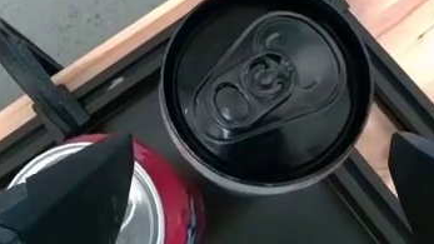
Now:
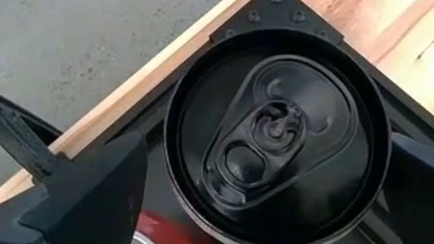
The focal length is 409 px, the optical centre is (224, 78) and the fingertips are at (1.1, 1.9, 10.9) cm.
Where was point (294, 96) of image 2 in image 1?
[290, 53]
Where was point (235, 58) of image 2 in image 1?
[239, 7]
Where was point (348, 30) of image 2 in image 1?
[355, 1]
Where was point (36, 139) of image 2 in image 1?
[40, 68]
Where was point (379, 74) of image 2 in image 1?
[376, 45]
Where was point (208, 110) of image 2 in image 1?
[206, 52]
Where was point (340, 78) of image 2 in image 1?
[337, 42]
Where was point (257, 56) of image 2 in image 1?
[261, 9]
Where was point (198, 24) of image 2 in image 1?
out of view
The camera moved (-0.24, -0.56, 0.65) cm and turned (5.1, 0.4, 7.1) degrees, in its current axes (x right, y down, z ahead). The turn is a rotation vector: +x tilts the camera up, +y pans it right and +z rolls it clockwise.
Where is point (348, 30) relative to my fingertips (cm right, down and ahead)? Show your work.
Same point in image 1: (355, 1)
Lens distortion: small
With the camera's turn undone = (355, 1) rotated by (-5.1, -0.4, -7.1) degrees = (342, 23)
Disparity in y = 23 - 30 = -7 px, too small to triangulate
Depth by eye ≈ 26.9 cm
Right of the camera = (x - centre x) × depth / focal length = (348 - 224) × 26.9 / 409 = 8.2 cm
Down from the camera = (y - centre y) × depth / focal length = (30 - 78) × 26.9 / 409 = -3.2 cm
Offset = (right, down, depth) - fingertips = (8.2, -3.2, 26.9) - (1.1, 1.9, 10.9) = (7.1, -5.1, 16.0) cm
Between the fingers? no
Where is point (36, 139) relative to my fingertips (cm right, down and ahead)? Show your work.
Same point in image 1: (40, 68)
Lens distortion: small, but the shift is too small to rely on once the turn is undone
Depth by eye ≈ 23.0 cm
Right of the camera = (x - centre x) × depth / focal length = (36 - 224) × 23.0 / 409 = -10.6 cm
Down from the camera = (y - centre y) × depth / focal length = (139 - 78) × 23.0 / 409 = 3.4 cm
Offset = (right, down, depth) - fingertips = (-10.6, 3.4, 23.0) - (1.1, 1.9, 10.9) = (-11.7, 1.5, 12.1) cm
Between the fingers? no
